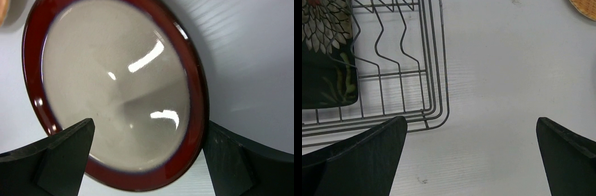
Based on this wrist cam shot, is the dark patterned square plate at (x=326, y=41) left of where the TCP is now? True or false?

true

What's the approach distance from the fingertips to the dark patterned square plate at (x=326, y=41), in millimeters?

154

